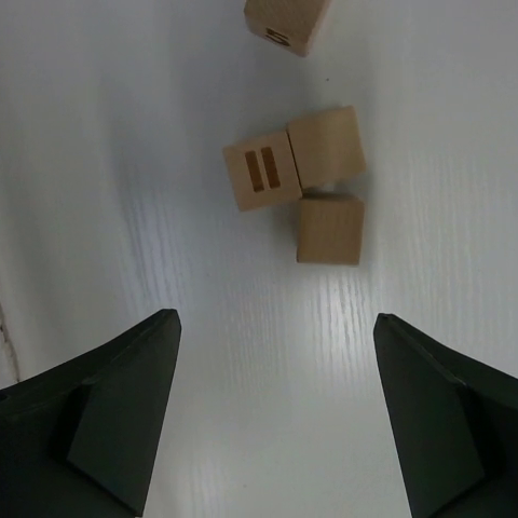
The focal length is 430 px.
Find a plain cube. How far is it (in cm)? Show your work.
Location: (324, 139)
Opposite edges: (319, 113), (336, 182)
Span in the image = √((336 − 319)² + (182 − 113)²) = 71 px
Physical span ≈ 3.0 cm
Distance = focal length × physical span / span in the image = 430 × 3.0 / 71 = 18.2 cm
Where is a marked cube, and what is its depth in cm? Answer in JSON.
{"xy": [288, 22], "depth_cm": 17.0}
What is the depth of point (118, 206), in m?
0.221
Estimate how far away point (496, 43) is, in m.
0.196
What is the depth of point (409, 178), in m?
0.213
